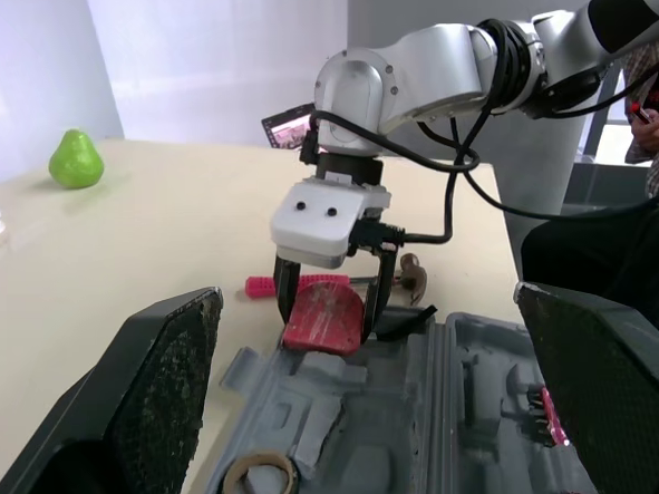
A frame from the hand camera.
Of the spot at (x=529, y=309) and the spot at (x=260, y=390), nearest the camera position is the spot at (x=529, y=309).
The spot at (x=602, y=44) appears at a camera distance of 0.316 m.
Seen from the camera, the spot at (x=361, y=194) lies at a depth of 0.296 m.
